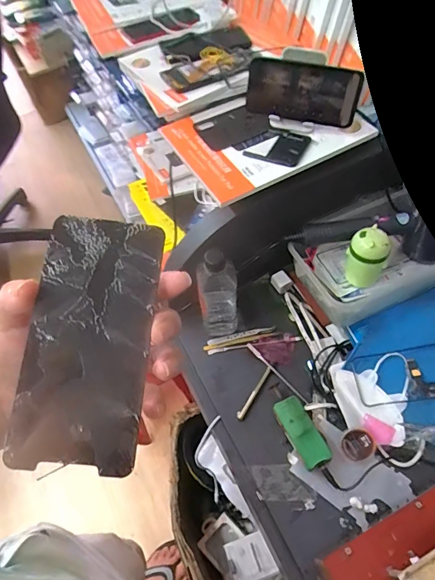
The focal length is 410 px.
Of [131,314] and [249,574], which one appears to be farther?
[249,574]

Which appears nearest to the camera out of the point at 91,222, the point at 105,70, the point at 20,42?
the point at 91,222

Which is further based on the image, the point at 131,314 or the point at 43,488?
the point at 43,488

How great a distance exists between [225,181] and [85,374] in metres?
0.393

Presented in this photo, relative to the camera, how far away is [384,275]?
641mm

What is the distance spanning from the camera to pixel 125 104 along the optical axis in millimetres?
1455

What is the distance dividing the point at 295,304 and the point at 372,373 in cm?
17.2

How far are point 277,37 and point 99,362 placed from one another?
762mm

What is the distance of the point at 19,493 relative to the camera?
1.310 meters

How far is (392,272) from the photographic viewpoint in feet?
2.109

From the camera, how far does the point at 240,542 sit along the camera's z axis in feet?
3.381

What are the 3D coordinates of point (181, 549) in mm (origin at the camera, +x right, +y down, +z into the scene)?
(-83, 602, 951)

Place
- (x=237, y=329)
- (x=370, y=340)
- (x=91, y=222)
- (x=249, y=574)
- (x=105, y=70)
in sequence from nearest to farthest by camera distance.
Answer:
(x=91, y=222) < (x=370, y=340) < (x=237, y=329) < (x=249, y=574) < (x=105, y=70)

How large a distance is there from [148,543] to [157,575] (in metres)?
0.179

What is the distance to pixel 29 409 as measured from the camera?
9.05 inches

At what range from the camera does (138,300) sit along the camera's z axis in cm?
25.2

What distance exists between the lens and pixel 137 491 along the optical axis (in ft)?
4.422

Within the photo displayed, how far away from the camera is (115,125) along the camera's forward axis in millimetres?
1682

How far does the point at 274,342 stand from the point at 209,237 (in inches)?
8.49

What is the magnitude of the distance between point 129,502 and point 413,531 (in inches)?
43.23

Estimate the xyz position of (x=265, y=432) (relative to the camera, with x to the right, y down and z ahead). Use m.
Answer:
(0.072, 0.215, 0.618)

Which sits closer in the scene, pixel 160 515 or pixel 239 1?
pixel 239 1

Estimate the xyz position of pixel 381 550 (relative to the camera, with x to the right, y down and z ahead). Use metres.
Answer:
(0.184, 0.293, 0.461)
